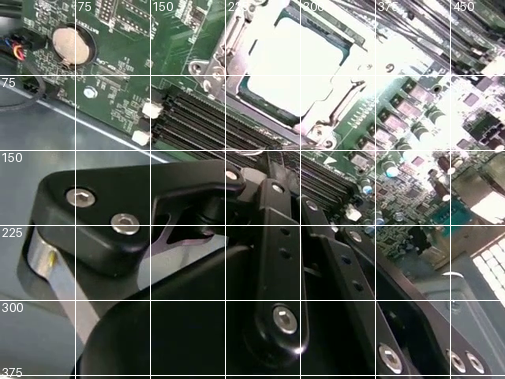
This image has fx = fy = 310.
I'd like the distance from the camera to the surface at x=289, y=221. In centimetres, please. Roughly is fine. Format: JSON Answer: {"estimate_cm": 10}
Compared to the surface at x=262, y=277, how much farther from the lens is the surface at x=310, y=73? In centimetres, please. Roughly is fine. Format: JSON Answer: {"estimate_cm": 10}
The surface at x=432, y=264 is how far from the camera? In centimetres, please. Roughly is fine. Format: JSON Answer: {"estimate_cm": 23}
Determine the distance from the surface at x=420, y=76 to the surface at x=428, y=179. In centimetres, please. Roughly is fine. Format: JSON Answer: {"estimate_cm": 7}
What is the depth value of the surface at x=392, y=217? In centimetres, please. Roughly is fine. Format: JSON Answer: {"estimate_cm": 24}
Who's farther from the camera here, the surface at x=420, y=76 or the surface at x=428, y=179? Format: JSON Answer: {"estimate": "surface at x=428, y=179"}
